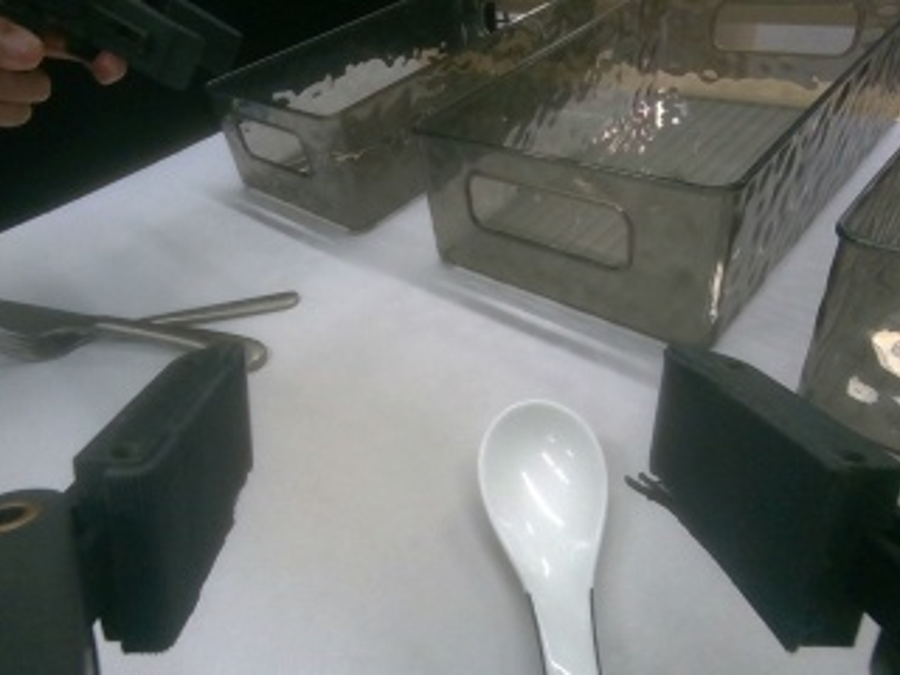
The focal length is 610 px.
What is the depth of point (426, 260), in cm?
34.7
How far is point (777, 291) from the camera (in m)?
0.271
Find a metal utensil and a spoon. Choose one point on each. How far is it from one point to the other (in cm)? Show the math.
Metal utensil: at (26, 330), depth ≈ 34.7 cm
Spoon: at (544, 471), depth ≈ 21.5 cm
Difference across the image ≈ 26.8 cm
Depth difference = 34.7 - 21.5 = 13.2 cm
Straight-line distance = √(difference across the image² + depth difference²) = √(26.8² + 13.2²) = 29.9 cm
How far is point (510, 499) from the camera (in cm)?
20.9
